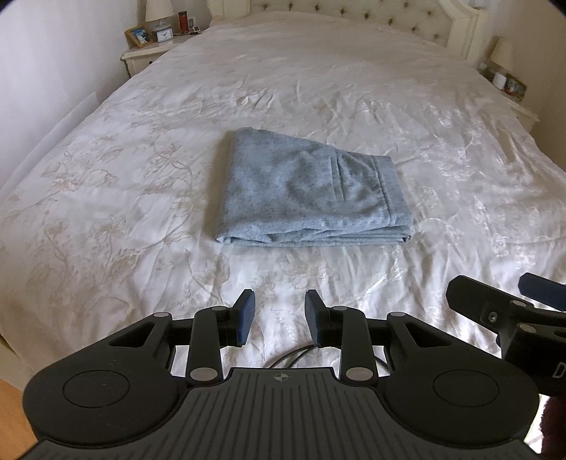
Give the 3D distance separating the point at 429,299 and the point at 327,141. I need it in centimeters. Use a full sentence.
The direct distance between the point at 429,299 and the point at 327,141 works out to 33.2 cm.

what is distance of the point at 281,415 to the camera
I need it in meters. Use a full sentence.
From the lens, the point at 281,415 is about 0.049 m away.

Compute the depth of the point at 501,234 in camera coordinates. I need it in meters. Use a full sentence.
Looking through the camera, the point at 501,234 is about 0.373 m away.

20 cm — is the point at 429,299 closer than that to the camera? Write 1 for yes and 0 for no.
0

